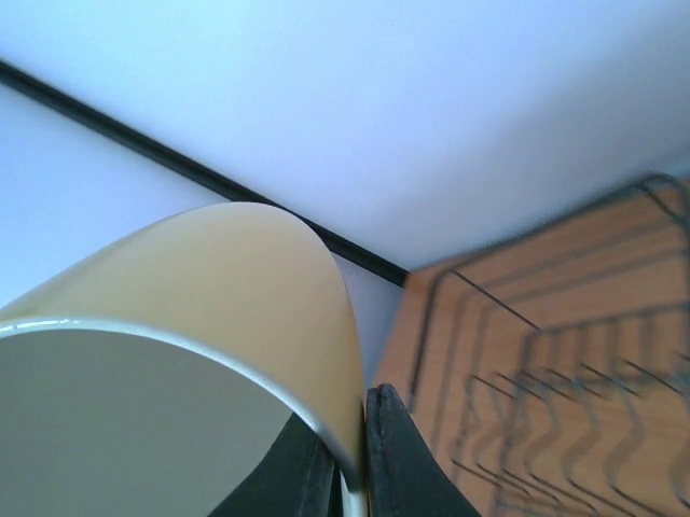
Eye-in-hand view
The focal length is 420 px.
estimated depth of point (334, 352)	0.081 m.
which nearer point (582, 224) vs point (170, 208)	Point (582, 224).
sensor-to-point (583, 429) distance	0.349 m.
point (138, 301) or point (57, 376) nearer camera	Point (138, 301).
